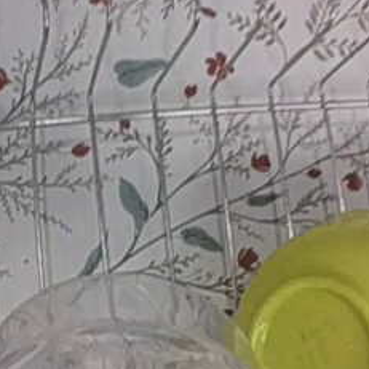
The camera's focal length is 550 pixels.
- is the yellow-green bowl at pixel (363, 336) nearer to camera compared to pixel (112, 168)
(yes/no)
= yes
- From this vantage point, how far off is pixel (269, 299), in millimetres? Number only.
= 204
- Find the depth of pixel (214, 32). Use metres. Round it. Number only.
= 0.31
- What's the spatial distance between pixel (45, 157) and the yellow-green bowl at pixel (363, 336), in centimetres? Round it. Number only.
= 18
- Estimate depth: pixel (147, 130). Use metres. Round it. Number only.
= 0.29
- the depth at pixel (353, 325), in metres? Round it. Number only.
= 0.18
